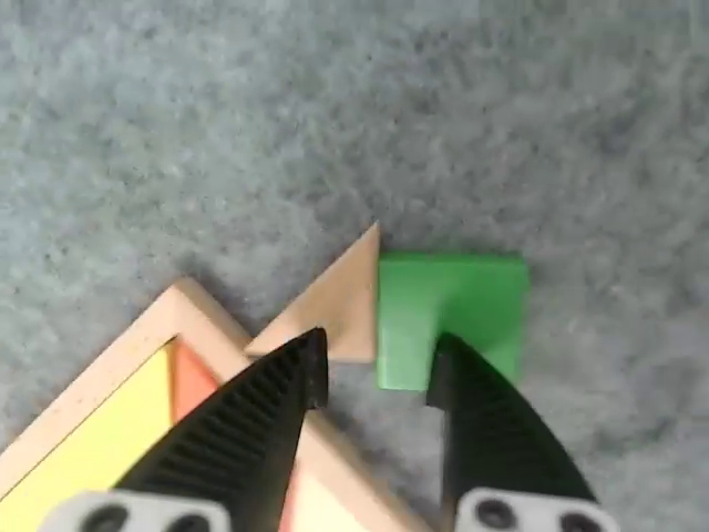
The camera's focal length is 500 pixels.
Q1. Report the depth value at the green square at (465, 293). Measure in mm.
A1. Approximately 121 mm.

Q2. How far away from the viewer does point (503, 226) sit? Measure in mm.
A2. Approximately 117 mm.

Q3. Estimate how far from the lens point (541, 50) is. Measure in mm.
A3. Approximately 107 mm.

